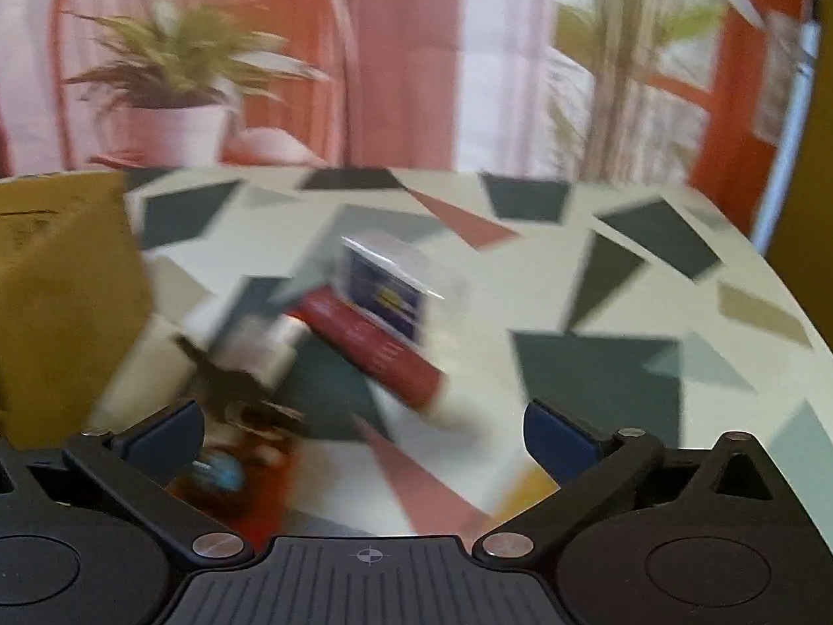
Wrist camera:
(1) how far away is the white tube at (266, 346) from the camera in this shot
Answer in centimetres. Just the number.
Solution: 26.7
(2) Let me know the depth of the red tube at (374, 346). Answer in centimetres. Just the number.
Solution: 25.6
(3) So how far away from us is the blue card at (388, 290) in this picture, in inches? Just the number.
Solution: 10.5
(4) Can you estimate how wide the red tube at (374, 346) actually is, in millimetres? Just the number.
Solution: 25
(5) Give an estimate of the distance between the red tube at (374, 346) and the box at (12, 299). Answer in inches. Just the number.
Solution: 7.1
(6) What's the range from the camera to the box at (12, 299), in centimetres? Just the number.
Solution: 17.4
